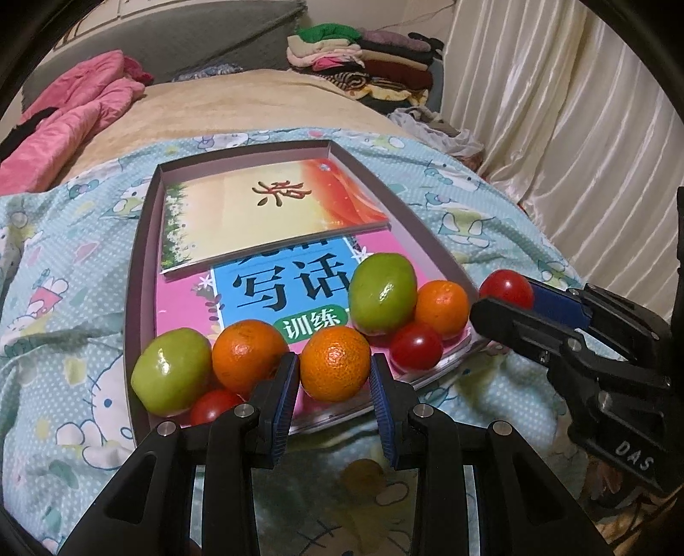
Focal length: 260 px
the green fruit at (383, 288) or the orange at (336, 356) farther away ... green fruit
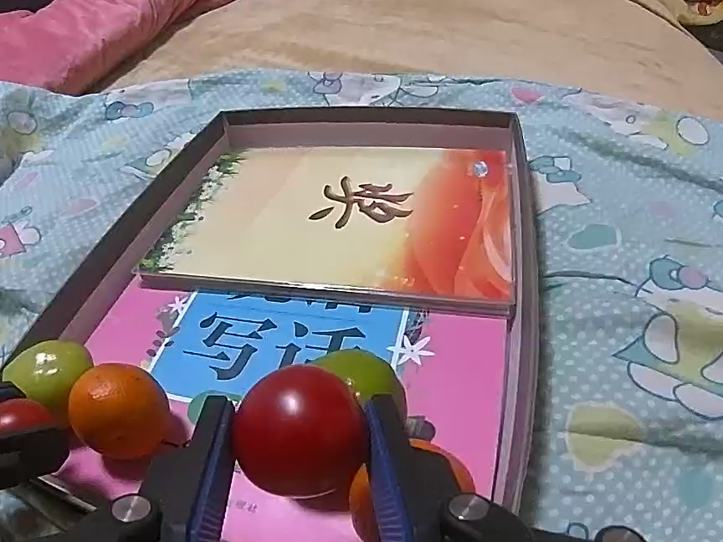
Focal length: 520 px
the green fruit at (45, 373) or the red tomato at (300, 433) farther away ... green fruit
